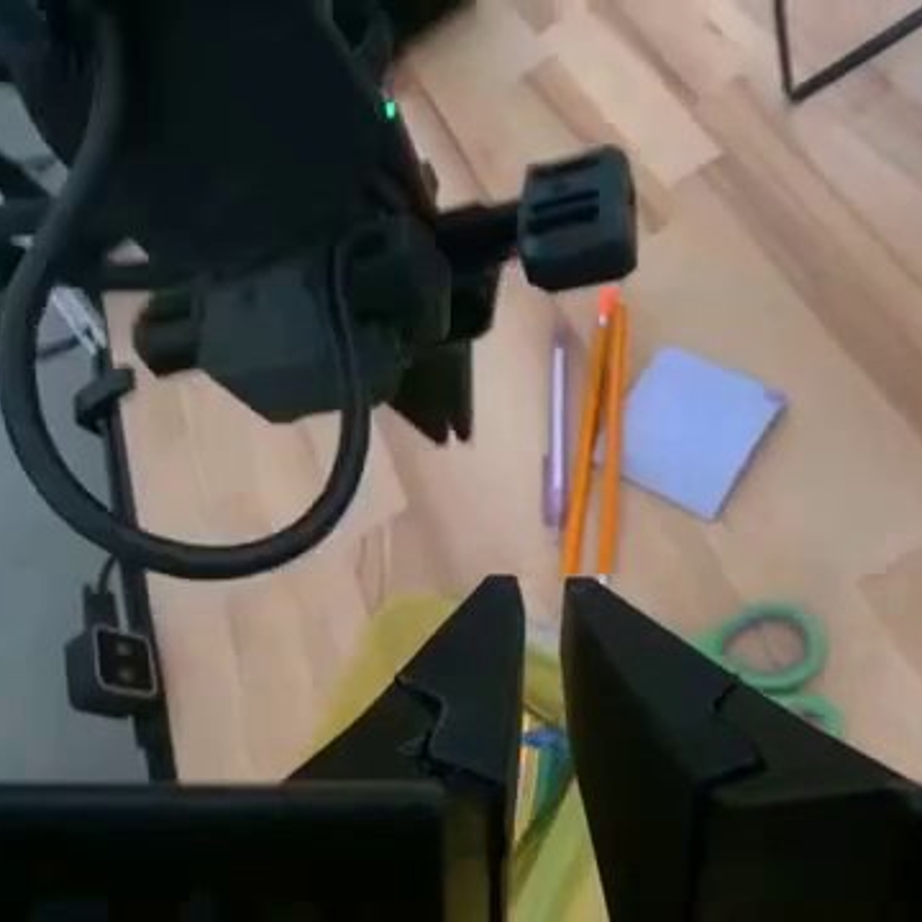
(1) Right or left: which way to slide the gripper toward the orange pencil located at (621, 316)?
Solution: Right.
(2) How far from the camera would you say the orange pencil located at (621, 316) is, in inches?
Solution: About 19 inches.
